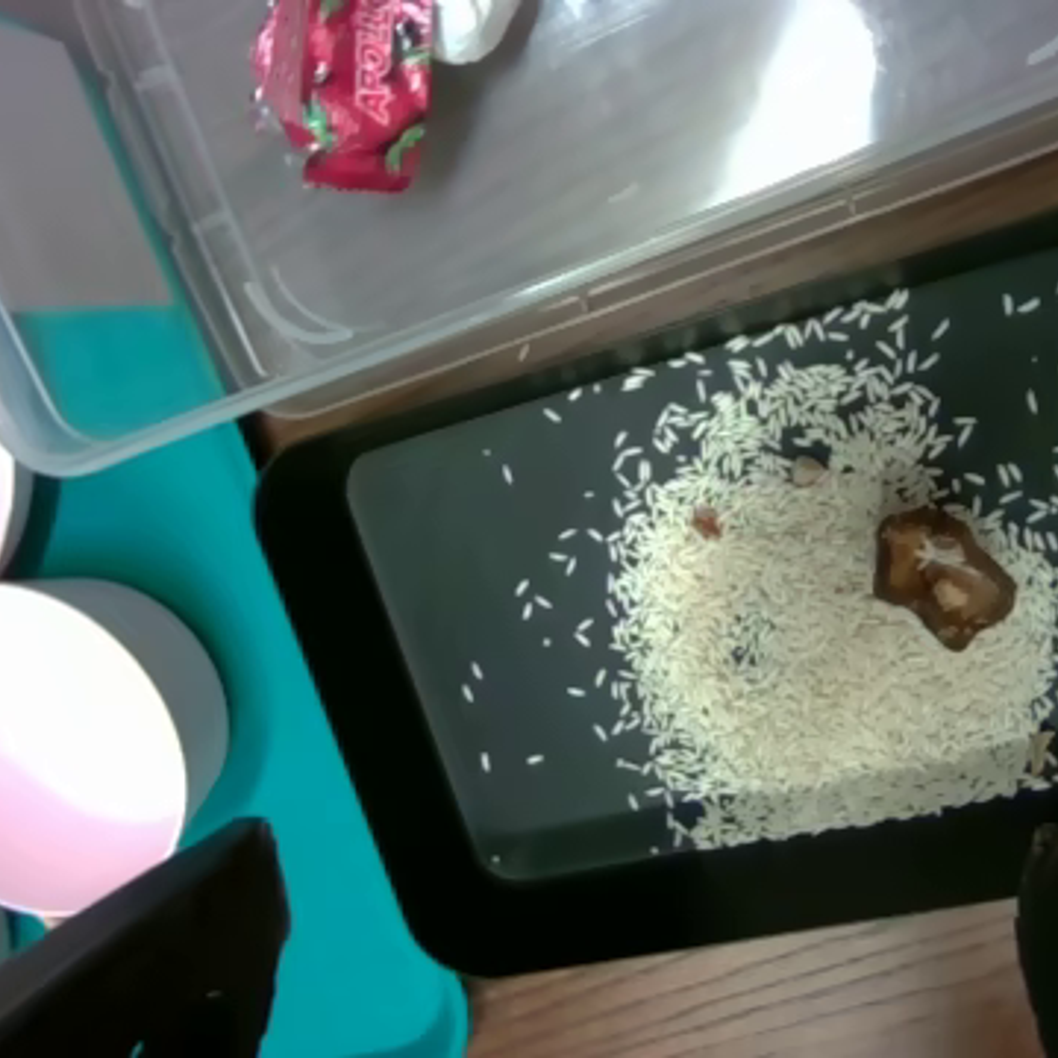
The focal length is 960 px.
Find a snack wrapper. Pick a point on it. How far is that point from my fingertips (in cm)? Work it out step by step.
Where the fingertips would meet: pixel (644, 875), depth ~ 9.5 cm
Snack wrapper: pixel (339, 83), depth ~ 24.4 cm
Forward = object depth - fingertip depth = 24.4 - 9.5 = 14.9 cm
Right of the fingertips ~ -7.9 cm
Down from the fingertips ~ -14.9 cm
Total distance = sqrt(forward**2 + right**2 + down**2) = sqrt(14.9**2 + (-7.9)**2 + (-14.9)**2) = 22.5 cm
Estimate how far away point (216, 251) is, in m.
0.310
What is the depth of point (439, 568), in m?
0.326
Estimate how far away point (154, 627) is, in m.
0.323
